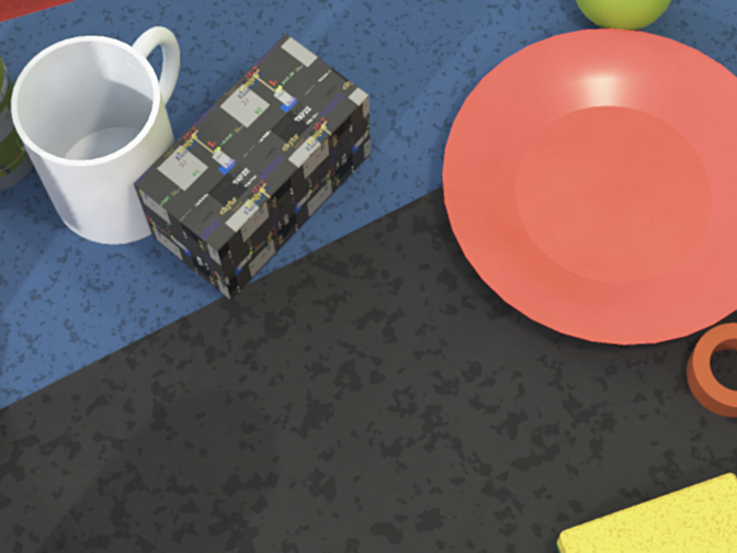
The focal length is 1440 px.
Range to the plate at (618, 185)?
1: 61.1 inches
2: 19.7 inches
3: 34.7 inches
3
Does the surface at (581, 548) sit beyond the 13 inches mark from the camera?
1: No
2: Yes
2
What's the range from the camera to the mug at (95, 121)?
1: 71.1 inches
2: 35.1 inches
2
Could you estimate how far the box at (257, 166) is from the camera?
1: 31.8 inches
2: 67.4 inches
1
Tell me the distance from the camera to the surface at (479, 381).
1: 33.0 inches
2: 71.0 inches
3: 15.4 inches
1
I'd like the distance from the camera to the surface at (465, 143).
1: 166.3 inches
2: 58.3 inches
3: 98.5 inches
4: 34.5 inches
4
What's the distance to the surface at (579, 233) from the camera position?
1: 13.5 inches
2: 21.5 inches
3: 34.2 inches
3
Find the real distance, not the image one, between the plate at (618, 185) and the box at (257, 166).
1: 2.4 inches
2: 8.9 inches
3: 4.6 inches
2
